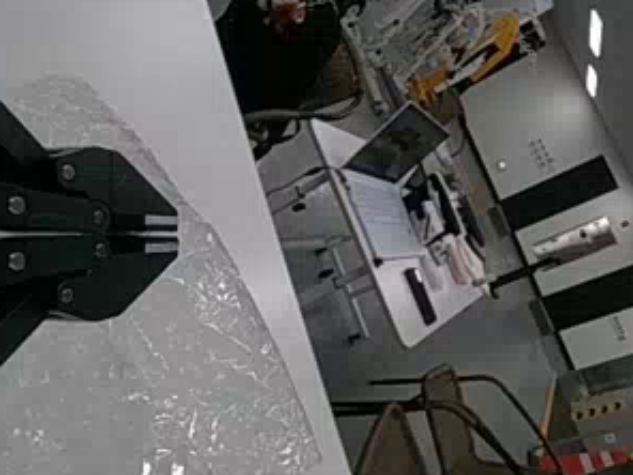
[request] Does the spot at (450, 202) appear deeper in the image than the spot at (313, 399)? Reply YES or NO.
[reply] YES
[request] I'd like the distance from the camera to the spot at (41, 411).
[reply] Roughly 0.29 meters from the viewpoint.
[request] How much farther from the camera is the spot at (488, 48) than the spot at (341, 148)?
[reply] 4.57 meters farther.
[request] Give the depth of the spot at (321, 95) relative to the camera.
[reply] It's about 1.52 meters away.
[request] what is distance of the spot at (597, 264) to the camera
[reply] Looks like 8.58 meters.
[request] How far would I have to move to get from the spot at (341, 148) to the spot at (597, 264) in a straight line?
[reply] About 9.21 meters apart.
[request] Now find how far the spot at (41, 411) is from the spot at (313, 399).
[reply] Estimated: 0.27 meters.
